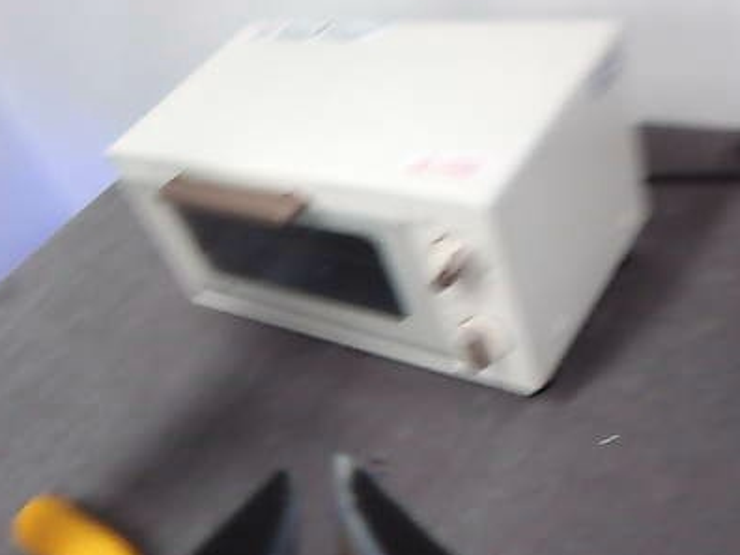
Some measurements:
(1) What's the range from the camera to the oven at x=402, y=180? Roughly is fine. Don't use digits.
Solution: fifty-three centimetres
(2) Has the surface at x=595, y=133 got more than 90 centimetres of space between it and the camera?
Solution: no
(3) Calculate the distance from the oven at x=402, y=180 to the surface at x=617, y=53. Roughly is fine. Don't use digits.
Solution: nineteen centimetres
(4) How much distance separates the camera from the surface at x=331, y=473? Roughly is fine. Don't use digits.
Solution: sixty-three centimetres
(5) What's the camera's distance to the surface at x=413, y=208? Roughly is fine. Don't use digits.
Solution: fifty-three centimetres
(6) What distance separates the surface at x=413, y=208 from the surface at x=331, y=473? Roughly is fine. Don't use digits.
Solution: twenty-three centimetres
